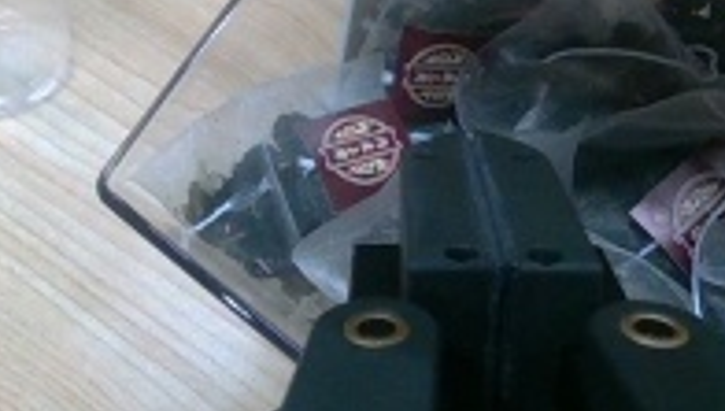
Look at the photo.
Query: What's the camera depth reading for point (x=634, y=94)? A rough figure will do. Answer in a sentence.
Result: The depth is 0.14 meters.
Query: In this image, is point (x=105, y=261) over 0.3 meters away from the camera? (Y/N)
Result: N
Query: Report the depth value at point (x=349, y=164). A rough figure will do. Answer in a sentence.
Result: That's 0.16 meters.
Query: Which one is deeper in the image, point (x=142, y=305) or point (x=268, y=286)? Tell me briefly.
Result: Point (x=142, y=305), I'd say.
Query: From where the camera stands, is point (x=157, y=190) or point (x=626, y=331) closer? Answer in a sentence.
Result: Point (x=626, y=331) is the nearer one.
